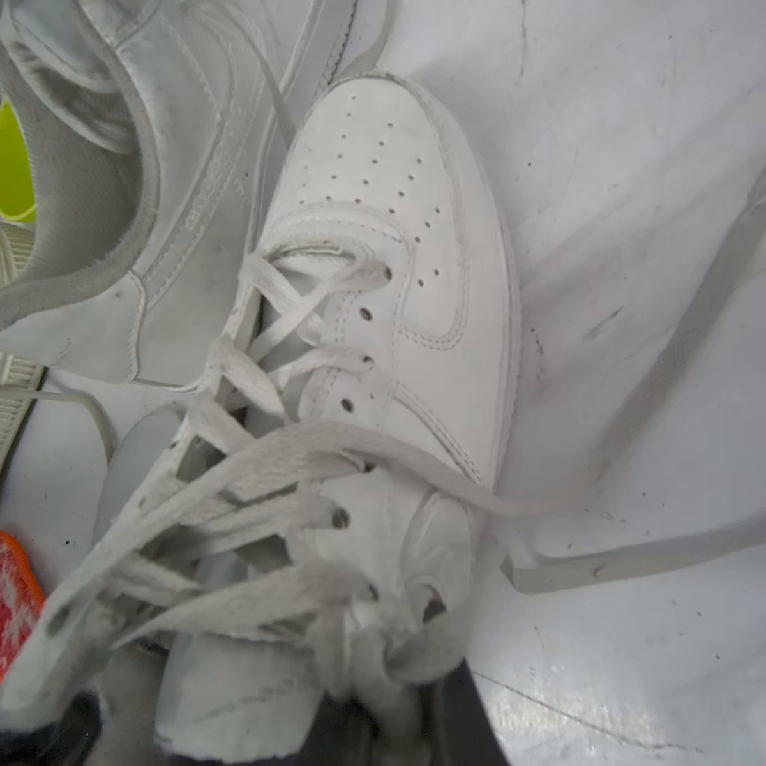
- From the camera's view, which of the two is not the leftmost: the white laced shoe at (345,490) or the white sneaker at (115,307)?
- The white laced shoe.
- Which of the white laced shoe at (345,490) or the white sneaker at (115,307) survives longer if the picture is cropped downward from its top?
- The white laced shoe.
- If the arms must not cross, with one working from the image's left and the other from its right, which object goes to the right arm, the white sneaker at (115,307) or the white laced shoe at (345,490)?
- The white laced shoe.
- Subtracting the camera distance of the white sneaker at (115,307) from that of the white laced shoe at (345,490), is the result negative or positive?
- Negative.
- If you slide a sheet of paper down over the printed photo from its top edge, which of the white sneaker at (115,307) or the white laced shoe at (345,490) gets hidden first?
- The white sneaker.
